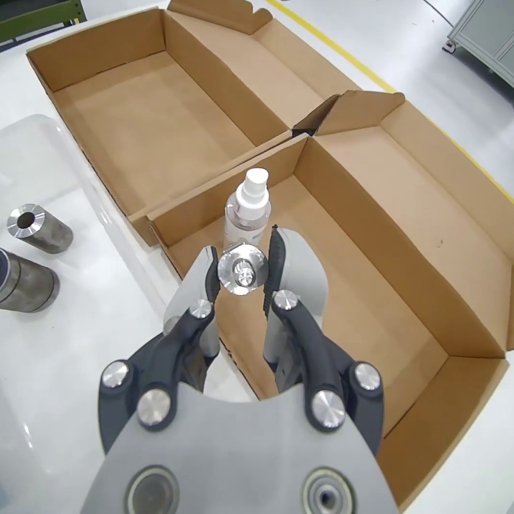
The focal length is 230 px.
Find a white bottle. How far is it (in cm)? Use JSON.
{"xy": [247, 209], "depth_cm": 17.8}
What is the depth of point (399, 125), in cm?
36.9
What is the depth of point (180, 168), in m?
0.314
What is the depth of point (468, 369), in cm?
22.9
